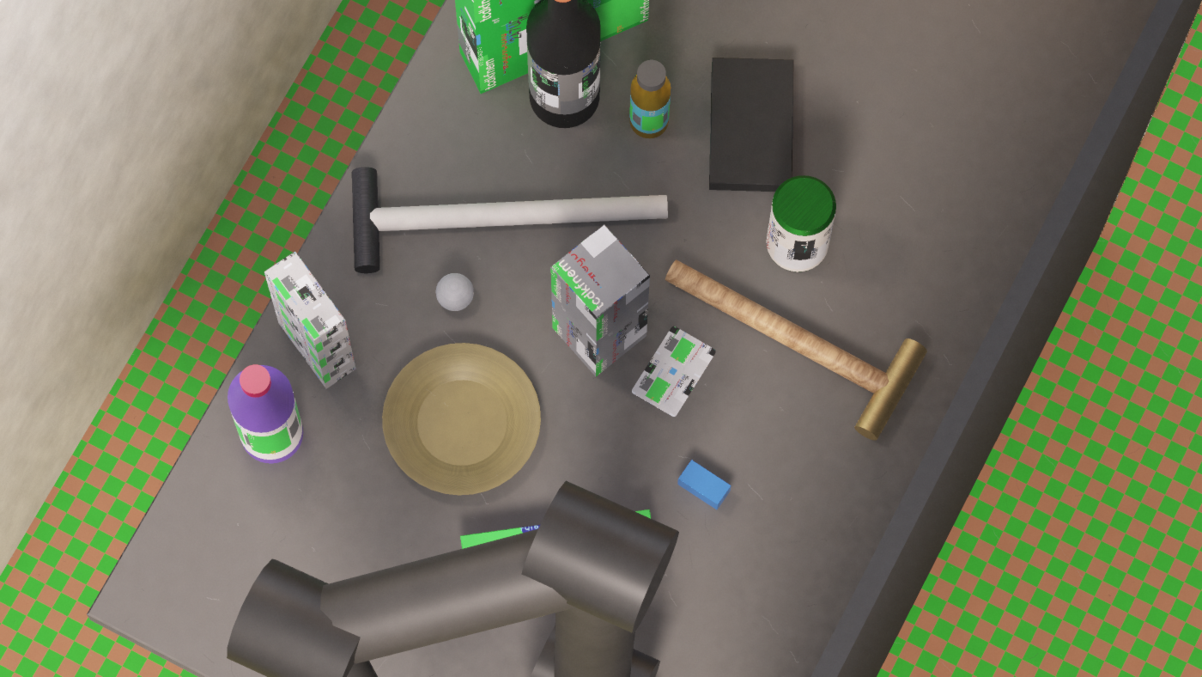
The card seen at x=673, y=371 appears at a camera distance of 3.5 metres.
Of pixel x=259, y=299 and the block seen at x=704, y=484, the shallower in depth is the block seen at x=704, y=484.
The photo places pixel x=1020, y=391 at a depth of 4.3 metres.
